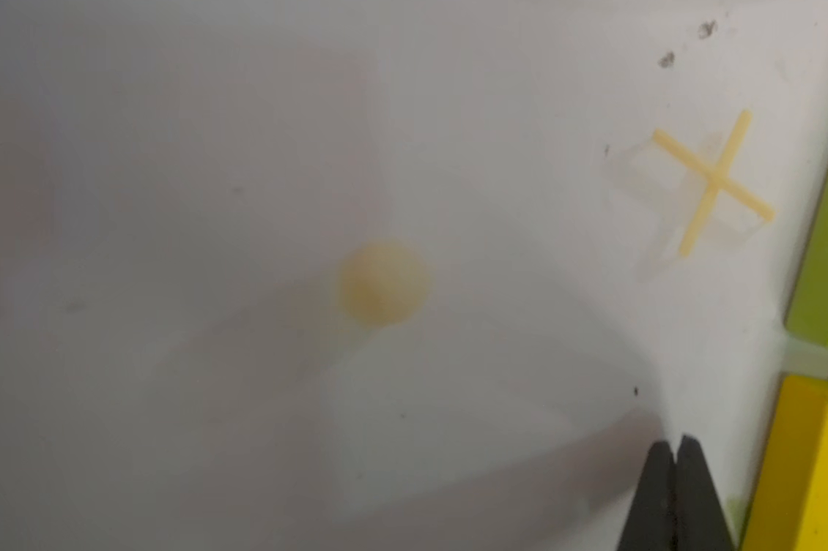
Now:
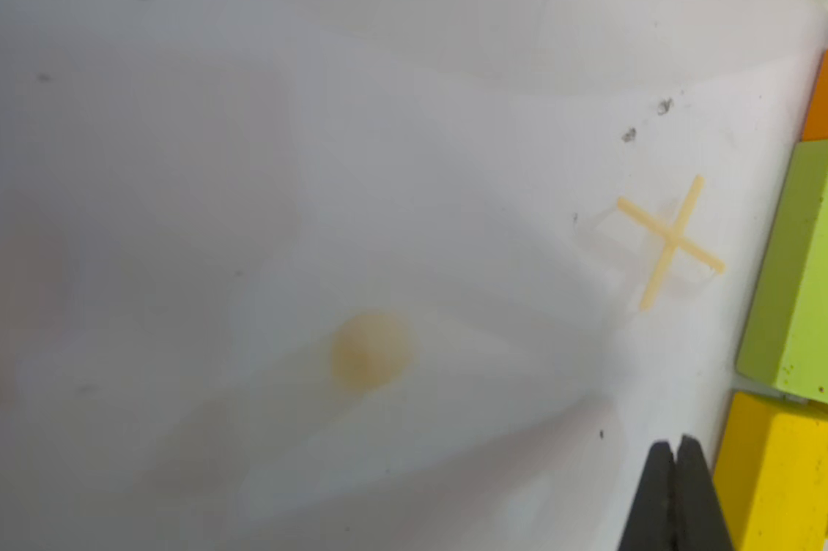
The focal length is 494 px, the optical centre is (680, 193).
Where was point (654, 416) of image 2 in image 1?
[694, 375]
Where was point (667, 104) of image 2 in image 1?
[710, 27]
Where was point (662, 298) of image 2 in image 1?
[704, 245]
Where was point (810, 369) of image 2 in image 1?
out of view
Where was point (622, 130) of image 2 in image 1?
[658, 54]
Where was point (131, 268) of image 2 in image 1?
[118, 177]
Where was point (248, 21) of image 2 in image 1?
out of view
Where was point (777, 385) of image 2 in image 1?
out of view
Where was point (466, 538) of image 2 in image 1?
[488, 494]
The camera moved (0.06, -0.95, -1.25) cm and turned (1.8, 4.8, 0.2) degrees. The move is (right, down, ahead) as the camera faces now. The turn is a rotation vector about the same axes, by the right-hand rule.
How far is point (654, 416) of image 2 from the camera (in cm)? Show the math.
In image 1: (694, 375)
Lens distortion: small, but non-square pixels can throw off triangulation
Depth ≈ 11.4 cm
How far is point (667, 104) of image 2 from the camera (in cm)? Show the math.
In image 1: (710, 27)
Lens distortion: small, but non-square pixels can throw off triangulation
Depth ≈ 11.5 cm
